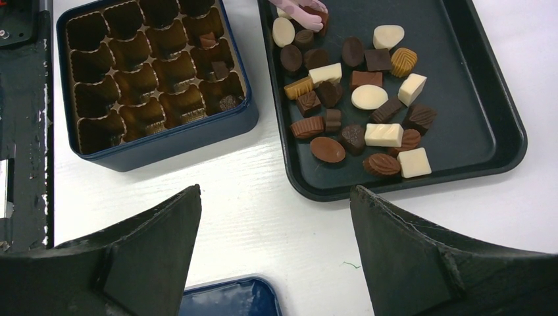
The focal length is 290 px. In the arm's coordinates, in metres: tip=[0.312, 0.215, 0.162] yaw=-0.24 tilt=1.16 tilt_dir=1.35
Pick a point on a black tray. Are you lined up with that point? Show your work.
Black tray: pixel (473, 141)
Where the gripper would land if lowered vertically: (282, 215)
Error right in the image: about 0.206 m
Error up in the image: about 0.077 m
Image right, in the arm's axes = (cos(yaw), sin(yaw)) = (cos(-0.24), sin(-0.24)) = (0.971, -0.238)
Image up, in the arm's axes = (-sin(yaw), cos(yaw)) = (0.238, 0.971)
Move = error right * image right + error up * image up = 0.206 * (0.971, -0.238) + 0.077 * (0.238, 0.971) = (0.218, 0.026) m
Goal = tip + move = (0.312, 0.215) + (0.218, 0.026) = (0.530, 0.241) m
Distance to move = sqrt(0.218^2 + 0.026^2) = 0.220 m
Lined up (within 0.02 m)? 0.220 >= 0.02, so no
